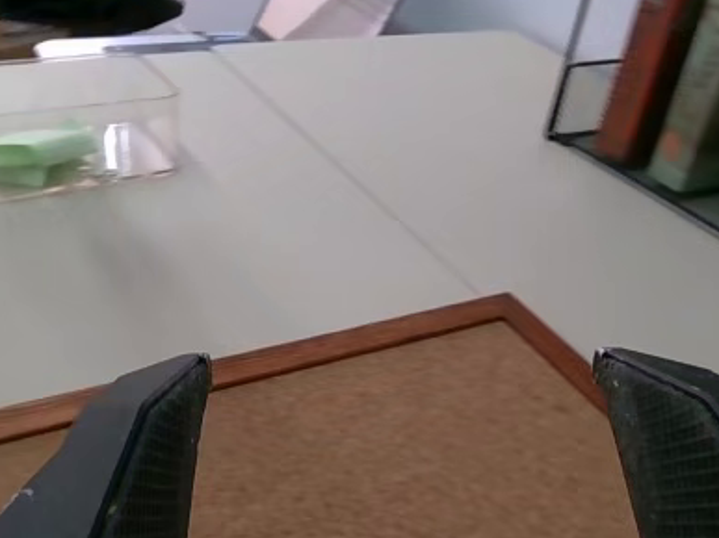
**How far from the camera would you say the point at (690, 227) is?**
About 0.528 metres.

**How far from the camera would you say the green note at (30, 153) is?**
About 0.453 metres.

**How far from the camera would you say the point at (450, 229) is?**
About 0.485 metres.

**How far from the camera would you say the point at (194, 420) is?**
About 0.091 metres.

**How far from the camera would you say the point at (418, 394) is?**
About 0.324 metres.

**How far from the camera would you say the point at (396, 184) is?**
About 0.531 metres.

